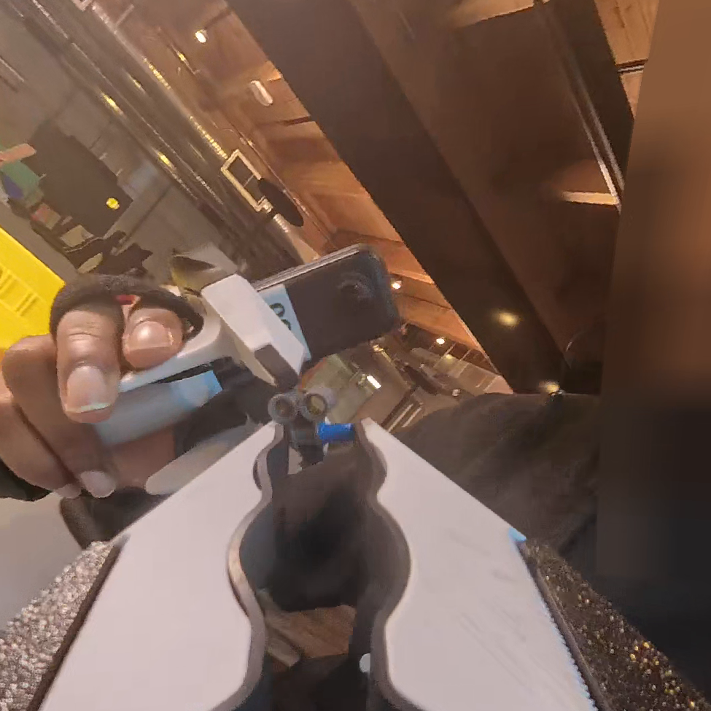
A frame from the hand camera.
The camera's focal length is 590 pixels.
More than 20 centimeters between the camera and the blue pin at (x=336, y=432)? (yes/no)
no
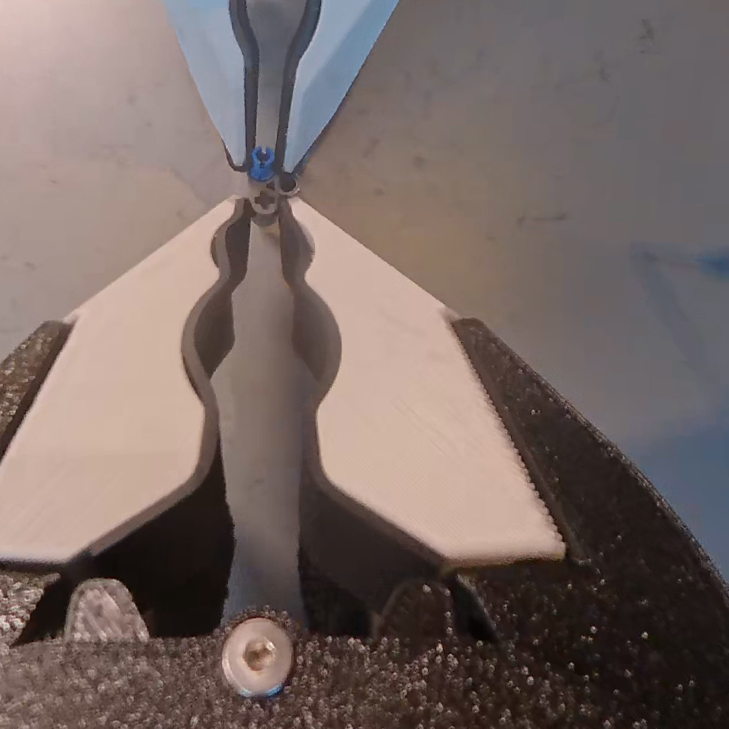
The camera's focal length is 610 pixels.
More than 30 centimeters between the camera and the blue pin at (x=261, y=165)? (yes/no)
no
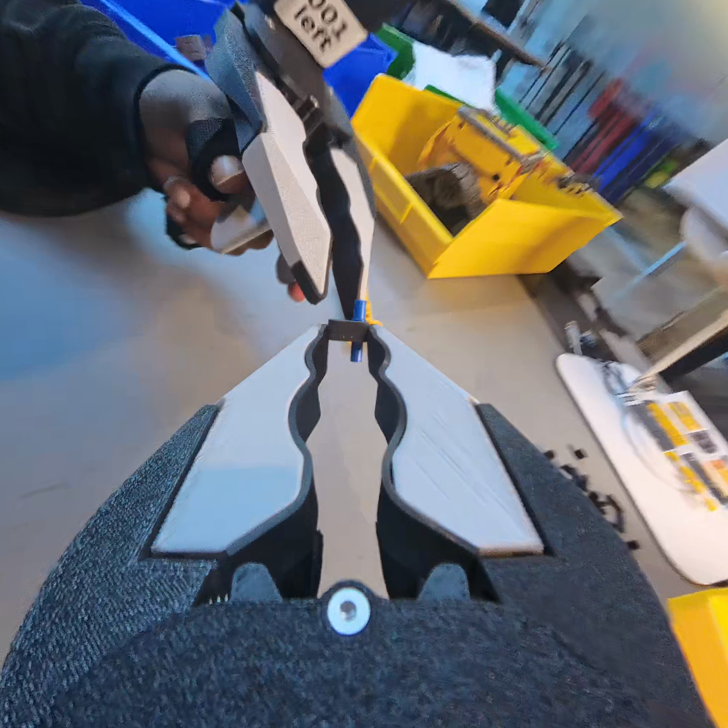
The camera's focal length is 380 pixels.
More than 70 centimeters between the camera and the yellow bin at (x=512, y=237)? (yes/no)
no
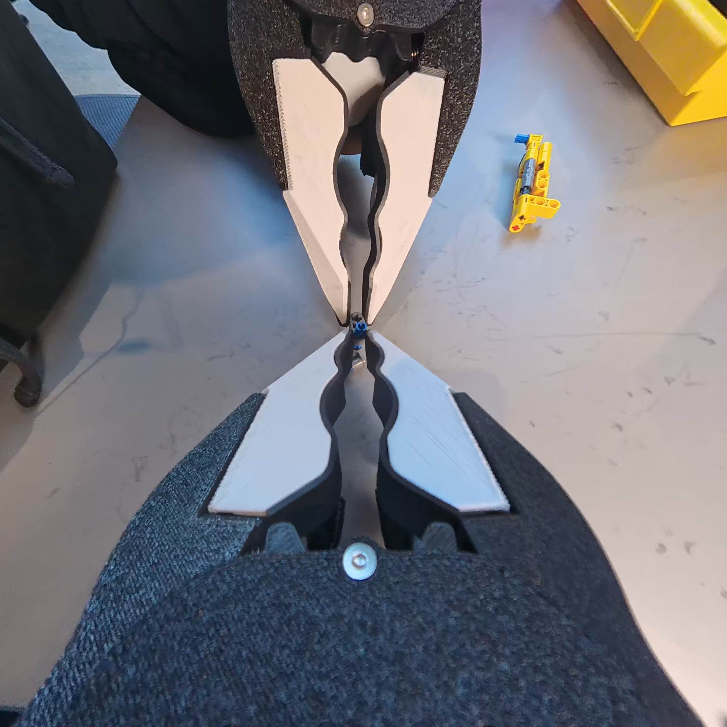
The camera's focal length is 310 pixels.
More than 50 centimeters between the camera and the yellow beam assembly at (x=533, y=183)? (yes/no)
no
